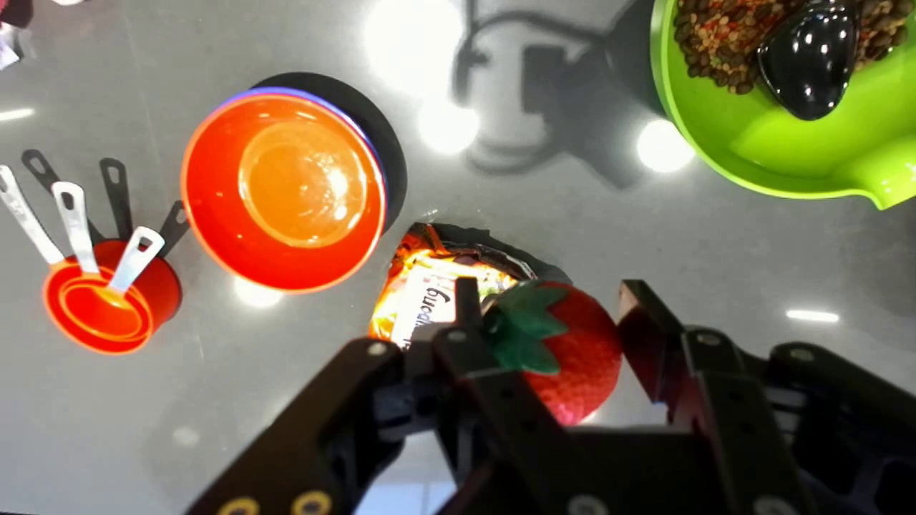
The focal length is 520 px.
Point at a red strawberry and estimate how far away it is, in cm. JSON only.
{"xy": [552, 327], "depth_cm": 15.0}
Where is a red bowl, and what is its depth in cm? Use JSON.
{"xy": [284, 199], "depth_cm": 40.7}
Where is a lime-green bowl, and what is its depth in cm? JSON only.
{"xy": [838, 156], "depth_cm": 32.4}
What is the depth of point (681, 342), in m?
0.126
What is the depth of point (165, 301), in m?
0.445
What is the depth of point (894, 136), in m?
0.310
